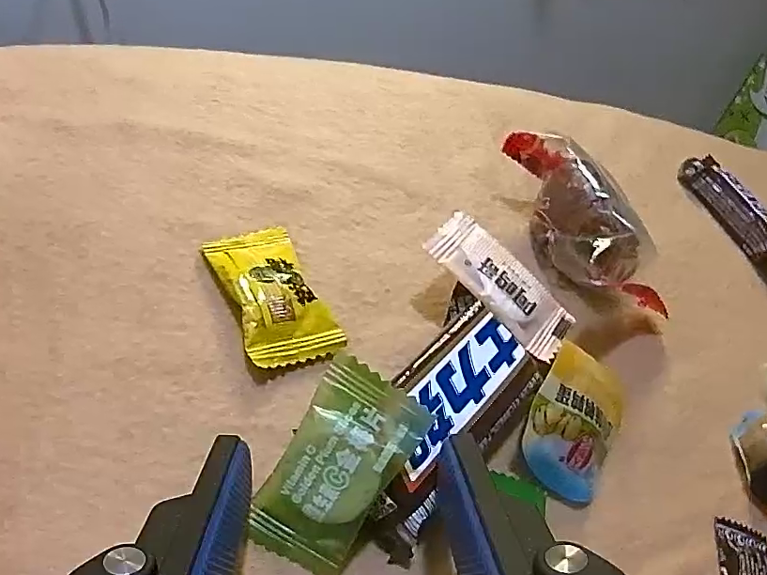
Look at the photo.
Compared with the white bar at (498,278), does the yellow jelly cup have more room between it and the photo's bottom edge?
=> No
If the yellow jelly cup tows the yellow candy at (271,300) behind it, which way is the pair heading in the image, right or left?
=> Right
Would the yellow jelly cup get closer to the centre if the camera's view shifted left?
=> No
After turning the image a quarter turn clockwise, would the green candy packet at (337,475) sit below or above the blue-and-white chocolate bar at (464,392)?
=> Above
